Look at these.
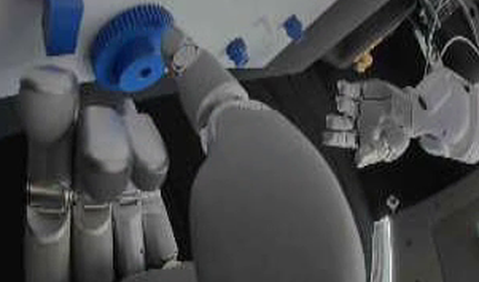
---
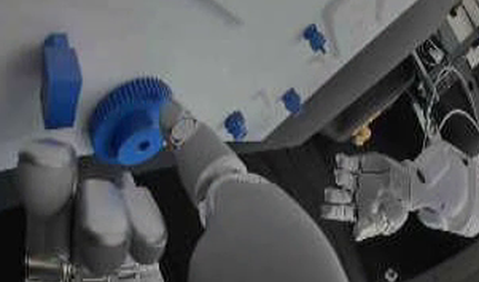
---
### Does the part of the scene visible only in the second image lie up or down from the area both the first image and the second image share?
up

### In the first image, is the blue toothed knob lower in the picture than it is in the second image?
no

